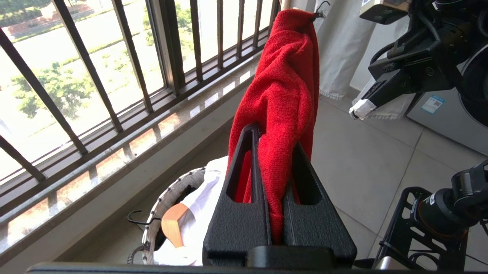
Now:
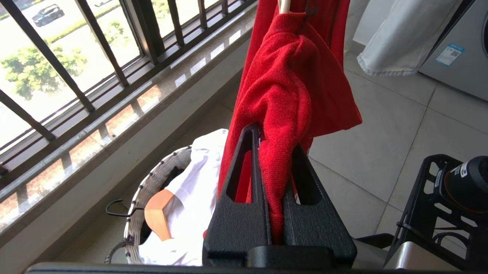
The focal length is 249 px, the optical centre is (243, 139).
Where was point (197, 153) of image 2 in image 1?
[210, 174]
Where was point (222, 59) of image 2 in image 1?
[232, 95]
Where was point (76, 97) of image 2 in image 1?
[109, 117]
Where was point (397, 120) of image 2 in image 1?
[387, 159]
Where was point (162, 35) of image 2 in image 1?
[185, 71]
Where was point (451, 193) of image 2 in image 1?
[424, 218]
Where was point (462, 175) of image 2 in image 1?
[431, 203]
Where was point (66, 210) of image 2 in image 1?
[85, 218]
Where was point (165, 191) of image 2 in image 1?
[181, 204]
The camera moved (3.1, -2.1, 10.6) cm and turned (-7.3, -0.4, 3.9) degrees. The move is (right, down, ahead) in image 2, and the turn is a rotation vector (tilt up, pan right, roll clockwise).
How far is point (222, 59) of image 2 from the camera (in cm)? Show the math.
Same point in image 1: (232, 95)
Lens distortion: small
Without the rotation = (232, 95) rotated by (7.3, 0.4, -3.9) degrees = (229, 62)
Parallax in x = 229 - 222 = 7 px, too small to triangulate
Estimated depth ~ 101.9 cm
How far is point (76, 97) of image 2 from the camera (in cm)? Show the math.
Same point in image 1: (109, 117)
Lens distortion: small
Without the rotation = (109, 117) rotated by (7.3, 0.4, -3.9) degrees = (107, 94)
Parallax in x = 107 - 76 = 31 px
Pixels from centre = 107 - 243 = -136 px
Depth = (focal length * move right - pixels from centre * move ahead) / parallax = (249 * 3.1 - (-136) * 10.6) / 31 = (771.9 - (-1441.6)) / 31 = 2213.5 / 31 = 71.4 cm
